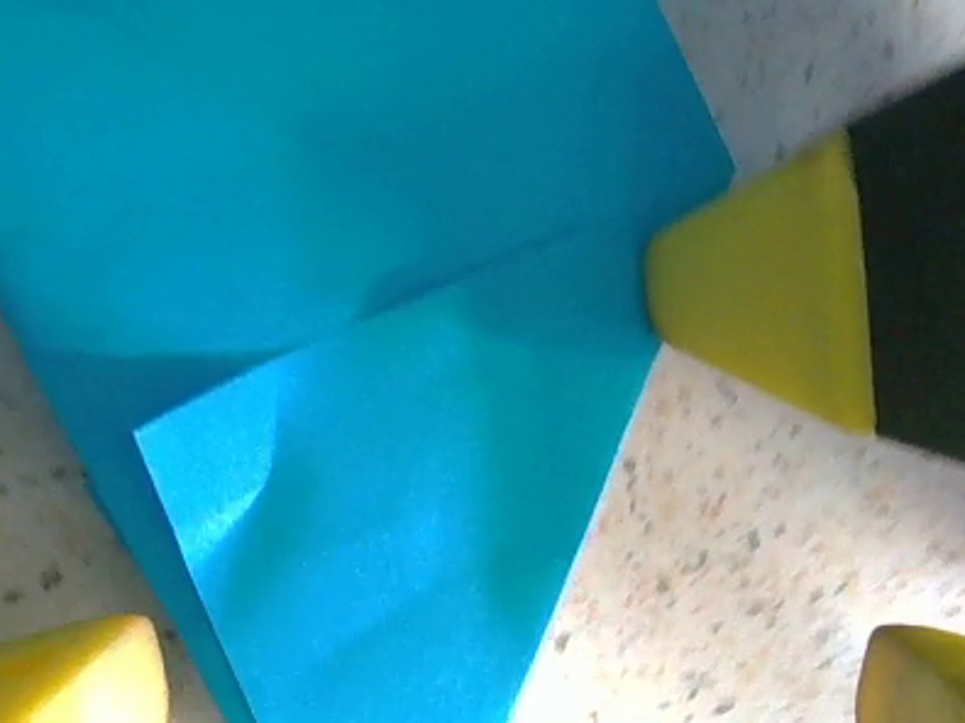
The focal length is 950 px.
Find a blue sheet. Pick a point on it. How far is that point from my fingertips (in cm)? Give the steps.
Where the fingertips would meet: at (508, 675), depth ≈ 9.3 cm
Blue sheet: at (265, 47), depth ≈ 13.0 cm
Forward = object depth - fingertip depth = 13.0 - 9.3 = 3.7 cm
Right of the fingertips ≈ -3.3 cm
Down from the fingertips ≈ -7.2 cm
Straight-line distance = √(forward² + right² + down²) = √(3.7² + (-3.3)² + (-7.2)²) = 8.7 cm
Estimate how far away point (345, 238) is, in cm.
13.1
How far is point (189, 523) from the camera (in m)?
0.120
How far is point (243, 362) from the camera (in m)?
0.126
